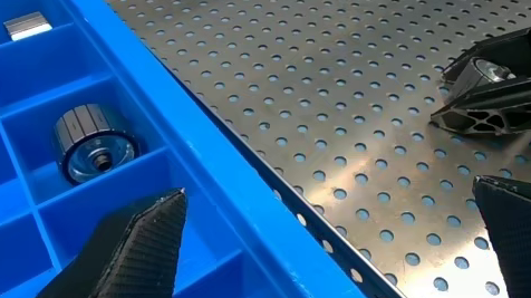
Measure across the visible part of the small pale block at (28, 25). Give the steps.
Physical span ≈ 2.0 cm
Opposite edges: (8, 32), (46, 20)
Span in the image = √((46 − 8)² + (32 − 20)²) = 40 px
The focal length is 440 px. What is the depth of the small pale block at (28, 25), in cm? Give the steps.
Distance = focal length × physical span / span in the image = 440 × 2.0 / 40 = 22.0 cm
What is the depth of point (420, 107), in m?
0.26
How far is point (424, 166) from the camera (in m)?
0.23
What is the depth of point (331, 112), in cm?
25.7
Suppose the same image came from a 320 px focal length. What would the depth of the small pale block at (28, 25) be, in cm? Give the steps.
Distance = focal length × physical span / span in the image = 320 × 2.0 / 40 = 16.0 cm
